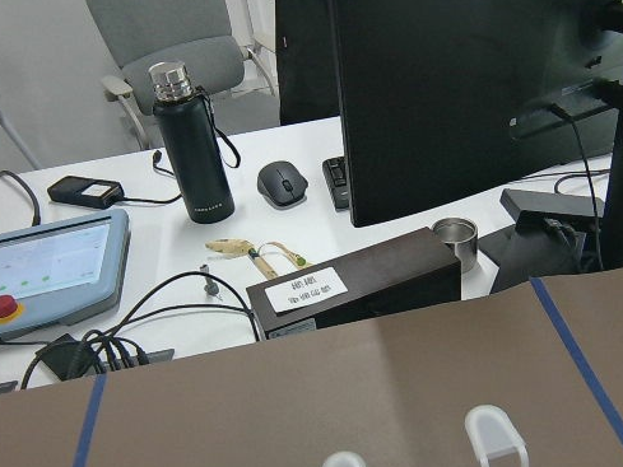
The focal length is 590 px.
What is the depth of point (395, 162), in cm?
56.0
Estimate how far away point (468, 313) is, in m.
0.529
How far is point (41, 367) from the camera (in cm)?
68.0
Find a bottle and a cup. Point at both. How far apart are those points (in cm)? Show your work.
Bottle: at (180, 106), depth ≈ 77.9 cm
Cup: at (458, 233), depth ≈ 72.9 cm
Gap in the image plane ≈ 39.9 cm
Depth gap = 77.9 - 72.9 = 5.0 cm
Total distance = √(gap in the image plane² + depth gap²) = √(39.9² + 5.0²) = 40.2 cm
